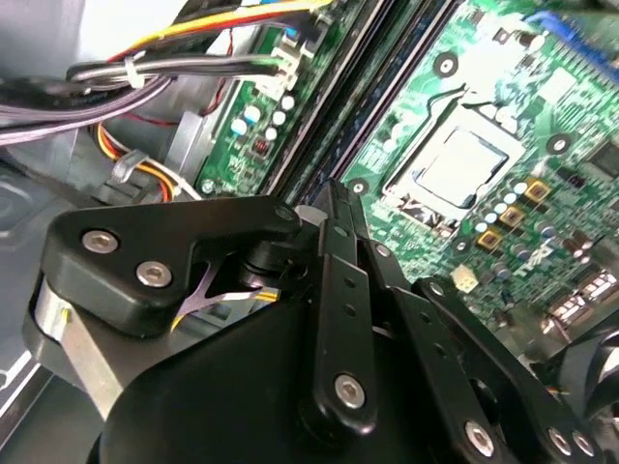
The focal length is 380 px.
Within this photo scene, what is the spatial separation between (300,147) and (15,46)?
0.164 meters

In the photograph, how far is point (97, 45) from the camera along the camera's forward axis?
20.2cm

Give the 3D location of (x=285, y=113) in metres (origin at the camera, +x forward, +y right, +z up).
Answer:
(0.188, -0.011, 0.056)

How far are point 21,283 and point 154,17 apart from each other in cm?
14.3

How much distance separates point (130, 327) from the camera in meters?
0.071

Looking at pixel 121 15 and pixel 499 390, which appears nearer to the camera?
pixel 499 390

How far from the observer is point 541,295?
25.3 cm

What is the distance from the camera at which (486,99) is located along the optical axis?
0.188 meters

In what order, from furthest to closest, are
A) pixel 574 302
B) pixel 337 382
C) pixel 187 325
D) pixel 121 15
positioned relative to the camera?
1. pixel 187 325
2. pixel 574 302
3. pixel 121 15
4. pixel 337 382

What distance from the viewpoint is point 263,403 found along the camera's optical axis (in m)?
0.063

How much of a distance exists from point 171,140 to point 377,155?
119 millimetres

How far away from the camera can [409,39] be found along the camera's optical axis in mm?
170

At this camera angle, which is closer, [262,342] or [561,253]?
[262,342]

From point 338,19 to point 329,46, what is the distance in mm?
12

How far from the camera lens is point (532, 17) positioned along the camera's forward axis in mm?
157

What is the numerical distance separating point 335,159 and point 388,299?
111mm

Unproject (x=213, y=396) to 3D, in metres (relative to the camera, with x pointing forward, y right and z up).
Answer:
(0.060, -0.015, -0.027)

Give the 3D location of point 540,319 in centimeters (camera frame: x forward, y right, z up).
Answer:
(24.9, 15.2, -6.0)

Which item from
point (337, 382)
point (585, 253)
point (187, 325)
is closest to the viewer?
point (337, 382)

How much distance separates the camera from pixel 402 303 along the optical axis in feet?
0.322

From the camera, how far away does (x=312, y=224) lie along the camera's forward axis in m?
0.133

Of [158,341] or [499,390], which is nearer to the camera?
[158,341]

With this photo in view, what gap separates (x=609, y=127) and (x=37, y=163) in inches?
10.93
